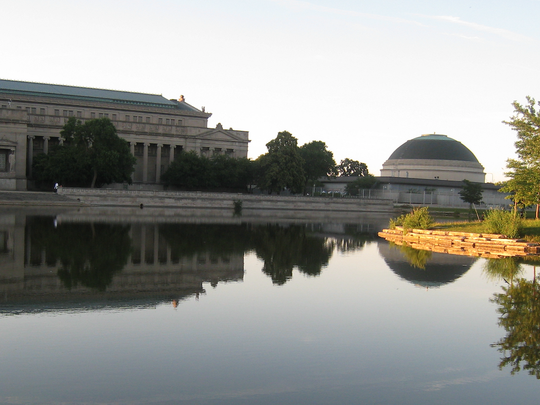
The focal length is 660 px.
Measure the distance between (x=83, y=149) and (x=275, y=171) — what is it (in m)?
21.7

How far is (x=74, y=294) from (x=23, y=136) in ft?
210

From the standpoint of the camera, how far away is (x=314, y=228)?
43912 mm

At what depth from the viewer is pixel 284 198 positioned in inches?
2883

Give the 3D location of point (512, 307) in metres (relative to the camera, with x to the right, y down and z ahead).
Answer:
(5.12, 2.22, 14.25)

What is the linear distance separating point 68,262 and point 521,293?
1168 centimetres

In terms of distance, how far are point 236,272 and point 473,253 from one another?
1274cm

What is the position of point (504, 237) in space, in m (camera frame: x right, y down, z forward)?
(10.26, 1.52, 29.53)

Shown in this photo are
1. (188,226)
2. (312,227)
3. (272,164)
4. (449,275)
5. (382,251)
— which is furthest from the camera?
(272,164)

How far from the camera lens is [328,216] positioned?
65.2 meters

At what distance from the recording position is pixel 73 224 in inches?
1344

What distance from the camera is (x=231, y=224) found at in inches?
1697

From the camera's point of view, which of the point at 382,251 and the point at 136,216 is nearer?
the point at 382,251

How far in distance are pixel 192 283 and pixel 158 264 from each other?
3.47m

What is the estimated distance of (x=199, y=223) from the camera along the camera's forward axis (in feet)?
138

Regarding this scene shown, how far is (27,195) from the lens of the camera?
55.3m

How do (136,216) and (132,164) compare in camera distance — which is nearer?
(136,216)

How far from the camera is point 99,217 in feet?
139

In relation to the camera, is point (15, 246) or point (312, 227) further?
point (312, 227)

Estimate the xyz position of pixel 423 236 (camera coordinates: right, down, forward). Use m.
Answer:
(7.55, 1.66, 33.07)

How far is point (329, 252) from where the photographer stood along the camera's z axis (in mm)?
26256

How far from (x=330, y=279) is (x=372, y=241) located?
639 inches

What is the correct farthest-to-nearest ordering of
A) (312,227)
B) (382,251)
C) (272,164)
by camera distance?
(272,164) → (312,227) → (382,251)
